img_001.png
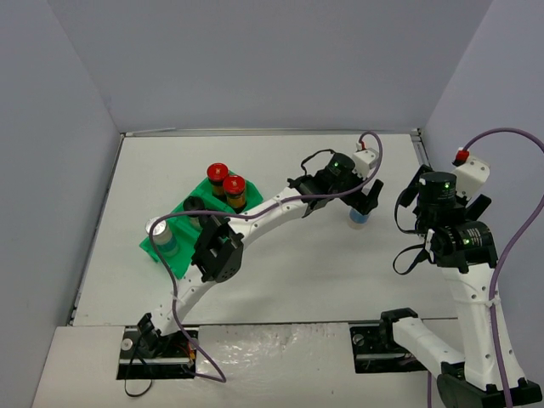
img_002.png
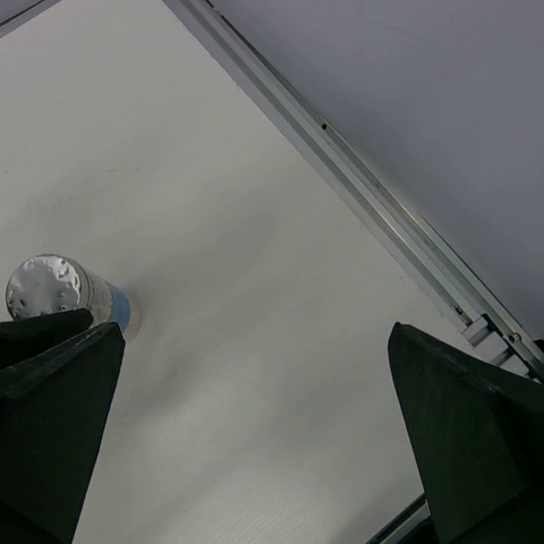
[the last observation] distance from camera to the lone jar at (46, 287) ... 313 mm
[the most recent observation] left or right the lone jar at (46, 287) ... left
